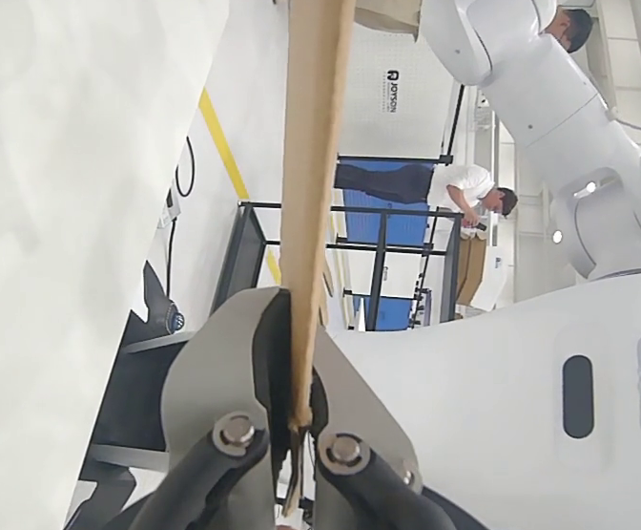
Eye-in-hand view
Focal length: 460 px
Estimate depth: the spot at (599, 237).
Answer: around 0.520 m
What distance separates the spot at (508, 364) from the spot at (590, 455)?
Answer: around 0.099 m
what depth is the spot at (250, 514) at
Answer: around 0.084 m
